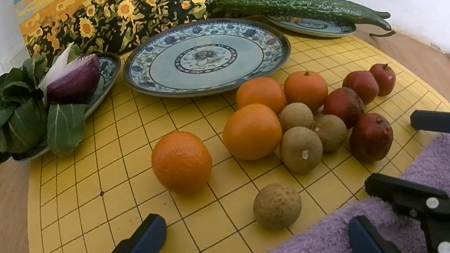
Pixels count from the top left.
- the blue patterned plate at (209, 56) camera distance: 8.4 in
- the orange at (252, 130) span across: 1.3 in
- viewer distance to the blue-and-white plate at (110, 63): 8.0 in
- the yellow grid board at (90, 198) observed depth: 4.7 in
